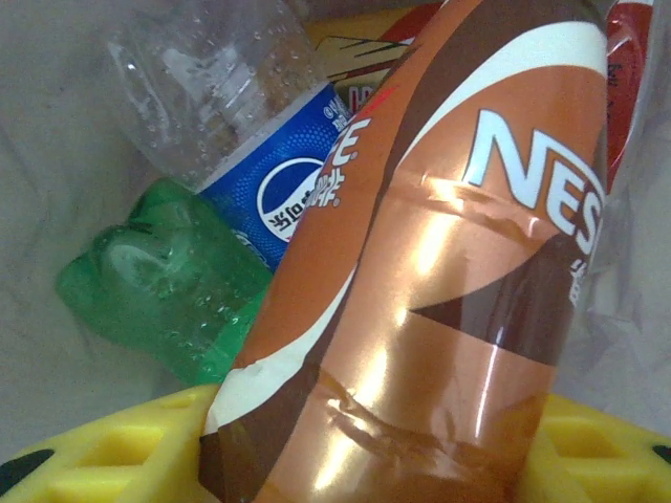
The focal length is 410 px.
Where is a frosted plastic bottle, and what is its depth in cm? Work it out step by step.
Pixel: (222, 94)
Endpoints: (171, 175), (302, 28)
Size in pixels = √((302 - 171)² + (175 - 28)²) = 197 px
Physical size ≈ 6.2 cm
Distance = focal length · physical size / size in pixels = 410 · 6.2 / 197 = 12.9 cm
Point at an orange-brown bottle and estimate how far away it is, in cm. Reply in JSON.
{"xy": [390, 379], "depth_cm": 5.6}
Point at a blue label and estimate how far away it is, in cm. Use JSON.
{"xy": [259, 198], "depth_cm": 12.5}
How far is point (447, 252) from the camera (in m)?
0.06
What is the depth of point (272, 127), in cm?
12.0
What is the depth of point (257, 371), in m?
0.07
